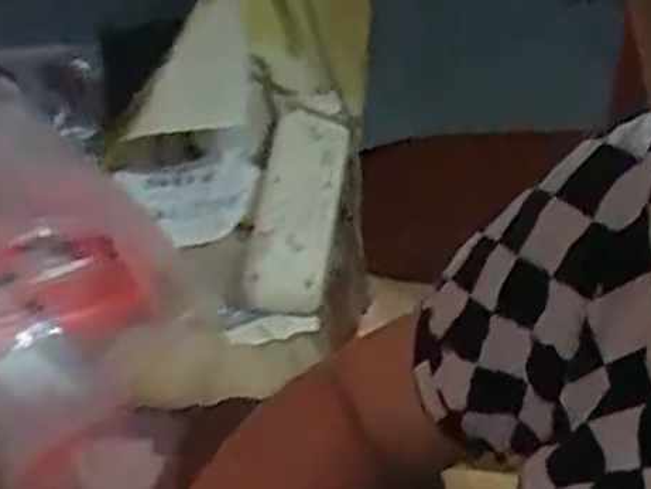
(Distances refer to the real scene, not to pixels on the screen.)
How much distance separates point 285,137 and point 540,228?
393 mm

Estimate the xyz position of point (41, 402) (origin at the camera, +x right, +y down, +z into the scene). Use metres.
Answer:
(-0.186, 0.103, 0.557)

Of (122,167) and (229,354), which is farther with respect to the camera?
(122,167)

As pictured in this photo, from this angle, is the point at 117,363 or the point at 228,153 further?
the point at 228,153

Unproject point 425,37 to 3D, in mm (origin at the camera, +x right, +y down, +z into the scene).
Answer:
(97, -200, 819)

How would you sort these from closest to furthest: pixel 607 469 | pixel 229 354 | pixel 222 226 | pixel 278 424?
pixel 607 469, pixel 278 424, pixel 229 354, pixel 222 226

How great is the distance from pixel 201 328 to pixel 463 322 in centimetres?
30.8

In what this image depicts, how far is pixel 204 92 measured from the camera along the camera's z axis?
0.845 meters

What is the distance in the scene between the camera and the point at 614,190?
300mm

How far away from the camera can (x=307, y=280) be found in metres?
0.647

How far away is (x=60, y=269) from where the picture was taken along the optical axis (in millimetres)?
625

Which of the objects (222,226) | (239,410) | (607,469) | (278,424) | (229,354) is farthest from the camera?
(222,226)

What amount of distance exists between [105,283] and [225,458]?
257 millimetres

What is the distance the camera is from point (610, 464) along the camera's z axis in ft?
0.960

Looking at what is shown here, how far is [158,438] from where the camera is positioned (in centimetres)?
52.3

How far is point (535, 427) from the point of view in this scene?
356 mm

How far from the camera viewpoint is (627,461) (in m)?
0.285

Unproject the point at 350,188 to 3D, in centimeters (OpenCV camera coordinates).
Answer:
(2.2, -4.8, 72.5)

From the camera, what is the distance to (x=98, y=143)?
0.796 m

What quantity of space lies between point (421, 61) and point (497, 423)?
0.520 metres

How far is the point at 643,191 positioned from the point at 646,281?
3.1 centimetres

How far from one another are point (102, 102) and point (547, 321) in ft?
1.718

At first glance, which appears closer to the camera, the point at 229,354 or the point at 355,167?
the point at 229,354
